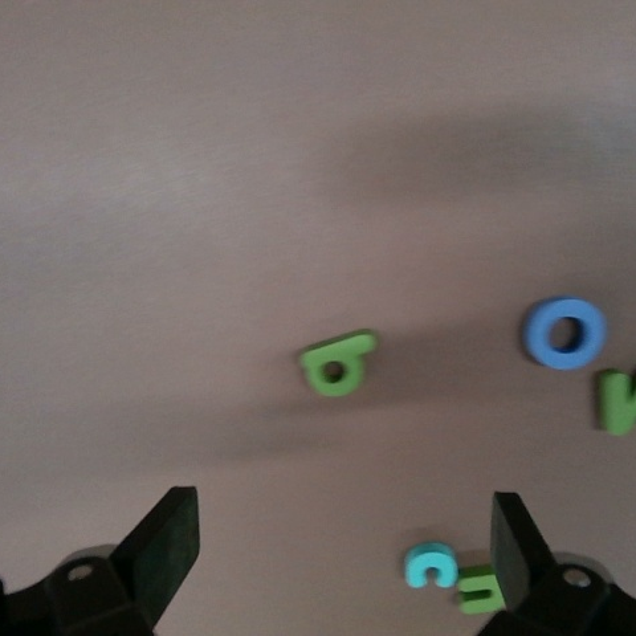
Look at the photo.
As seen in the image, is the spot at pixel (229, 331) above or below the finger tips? Above.
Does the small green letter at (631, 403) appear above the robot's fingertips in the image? Yes.
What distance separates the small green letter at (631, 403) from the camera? 236 millimeters.
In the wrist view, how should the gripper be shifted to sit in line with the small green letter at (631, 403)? Right by 127 millimeters; up by 19 millimeters.
